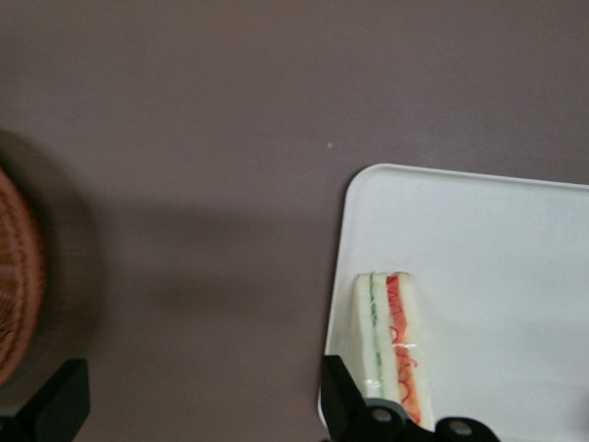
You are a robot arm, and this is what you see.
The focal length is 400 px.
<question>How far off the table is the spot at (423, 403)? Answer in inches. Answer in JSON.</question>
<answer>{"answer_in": 5.0}</answer>
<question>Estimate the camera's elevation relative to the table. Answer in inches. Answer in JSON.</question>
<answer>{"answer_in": 14.9}</answer>
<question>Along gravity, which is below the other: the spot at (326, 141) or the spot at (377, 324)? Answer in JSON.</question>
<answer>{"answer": "spot at (326, 141)"}</answer>
